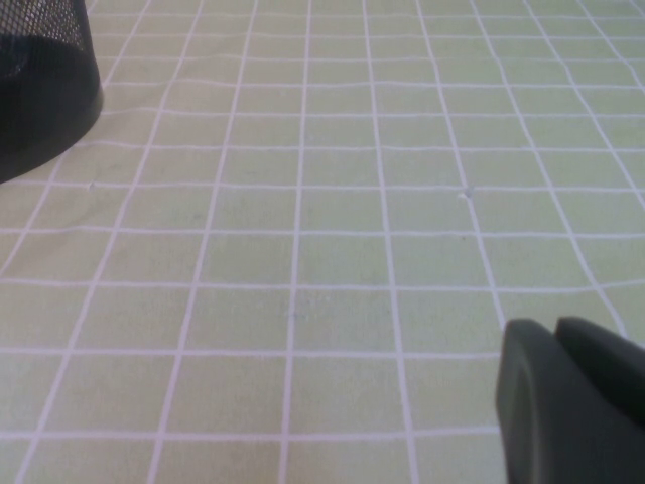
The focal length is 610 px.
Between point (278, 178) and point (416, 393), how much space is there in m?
0.197

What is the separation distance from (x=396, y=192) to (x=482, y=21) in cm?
31.2

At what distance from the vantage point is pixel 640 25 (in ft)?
2.082

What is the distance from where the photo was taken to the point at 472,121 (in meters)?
0.495

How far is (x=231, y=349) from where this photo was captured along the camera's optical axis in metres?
0.315

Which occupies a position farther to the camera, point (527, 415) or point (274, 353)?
point (274, 353)

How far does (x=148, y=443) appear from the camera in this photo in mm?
274

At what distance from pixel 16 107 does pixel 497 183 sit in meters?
0.334

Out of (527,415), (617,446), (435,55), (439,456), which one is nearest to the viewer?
(617,446)

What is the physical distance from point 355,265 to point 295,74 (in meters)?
0.253

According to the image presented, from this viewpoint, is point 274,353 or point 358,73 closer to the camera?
point 274,353

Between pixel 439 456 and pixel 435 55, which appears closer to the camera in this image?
pixel 439 456

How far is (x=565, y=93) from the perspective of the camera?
0.531 metres

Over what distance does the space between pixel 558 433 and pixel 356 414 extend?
221 millimetres

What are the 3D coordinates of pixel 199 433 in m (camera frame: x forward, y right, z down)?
(0.278, -0.055, 0.081)

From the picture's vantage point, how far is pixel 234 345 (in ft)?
1.042

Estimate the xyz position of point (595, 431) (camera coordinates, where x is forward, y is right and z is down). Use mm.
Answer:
(73, 33, 21)

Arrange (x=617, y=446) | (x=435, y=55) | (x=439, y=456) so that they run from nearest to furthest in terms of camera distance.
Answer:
(x=617, y=446) → (x=439, y=456) → (x=435, y=55)

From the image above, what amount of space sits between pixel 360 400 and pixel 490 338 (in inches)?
3.20

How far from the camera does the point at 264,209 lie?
1.332 feet

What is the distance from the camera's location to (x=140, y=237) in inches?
15.09

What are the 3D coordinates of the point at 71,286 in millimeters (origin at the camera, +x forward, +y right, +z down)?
(349, -142, 18)

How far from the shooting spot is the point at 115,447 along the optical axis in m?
0.273
